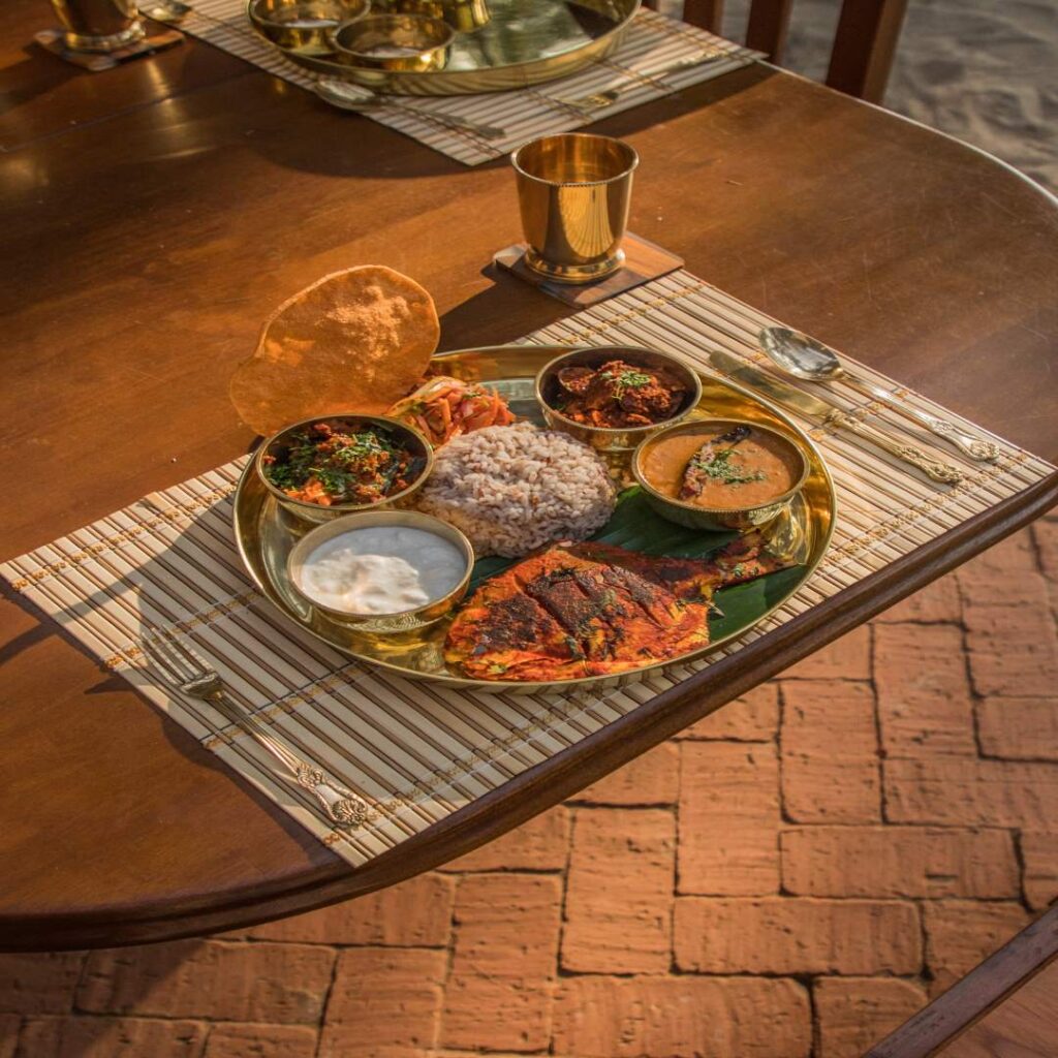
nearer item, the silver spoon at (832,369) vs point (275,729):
Point (275,729).
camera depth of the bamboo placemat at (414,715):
98.1 cm.
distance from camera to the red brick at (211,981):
150.5 cm.
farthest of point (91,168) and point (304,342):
Point (91,168).
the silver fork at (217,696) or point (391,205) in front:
The silver fork at (217,696).
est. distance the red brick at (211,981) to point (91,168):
59.9 cm.
